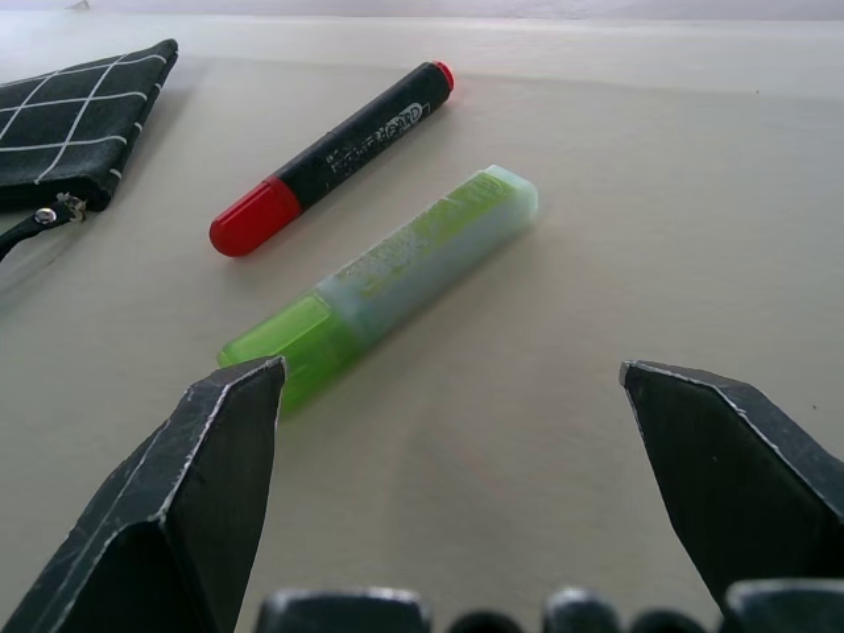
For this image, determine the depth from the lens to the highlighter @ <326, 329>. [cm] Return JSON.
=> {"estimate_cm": 15.0}
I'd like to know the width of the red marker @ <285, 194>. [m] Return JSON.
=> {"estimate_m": 0.018}
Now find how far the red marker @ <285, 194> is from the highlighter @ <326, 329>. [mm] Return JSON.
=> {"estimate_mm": 71}
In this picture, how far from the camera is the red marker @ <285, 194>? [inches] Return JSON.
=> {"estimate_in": 7.7}
